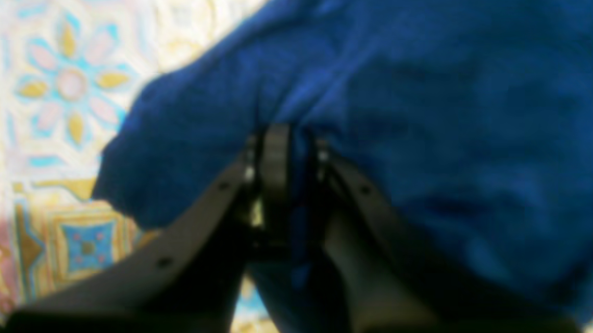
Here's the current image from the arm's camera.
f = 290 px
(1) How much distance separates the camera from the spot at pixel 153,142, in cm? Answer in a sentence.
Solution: The spot at pixel 153,142 appears at a camera distance of 13.5 cm.
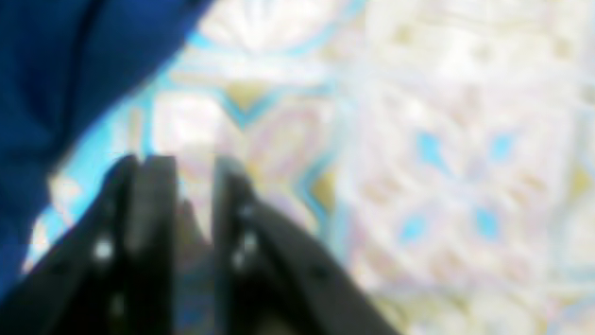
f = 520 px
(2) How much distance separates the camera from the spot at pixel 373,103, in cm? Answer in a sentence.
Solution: The spot at pixel 373,103 appears at a camera distance of 20.9 cm.
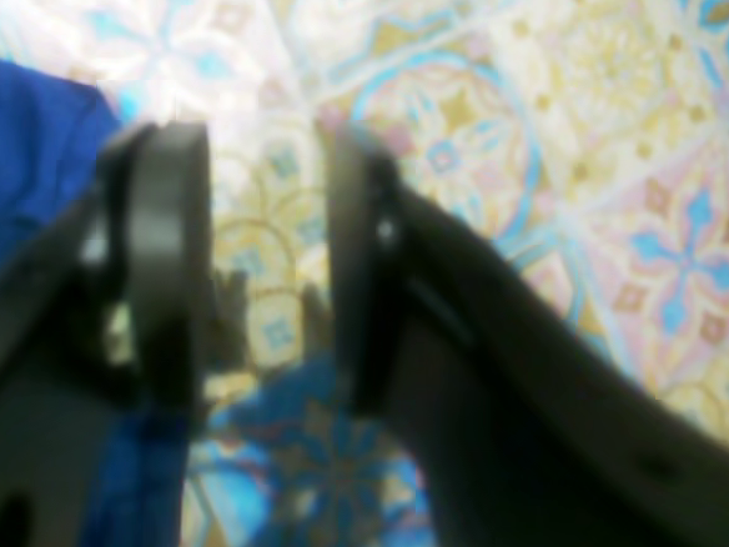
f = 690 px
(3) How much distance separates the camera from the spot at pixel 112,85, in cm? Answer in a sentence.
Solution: The spot at pixel 112,85 appears at a camera distance of 23.8 cm.
